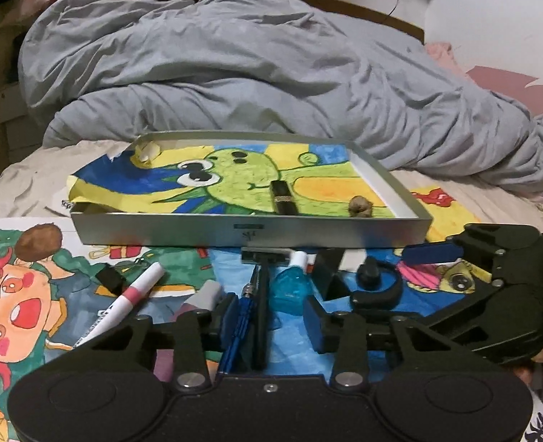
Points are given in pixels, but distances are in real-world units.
<question>How far is the spot at pixel (104, 274) located from the spot at pixel (117, 131)?</question>
<answer>38.5 cm</answer>
<question>Where along the depth axis is the spot at pixel (90, 93), counting from the camera?</question>
<answer>43.0 cm</answer>
<question>What distance is the spot at pixel (117, 131) from the camera at?</question>
<answer>44.1 cm</answer>
<question>Report the depth value at the spot at pixel (267, 129).</question>
<answer>42.4 cm</answer>
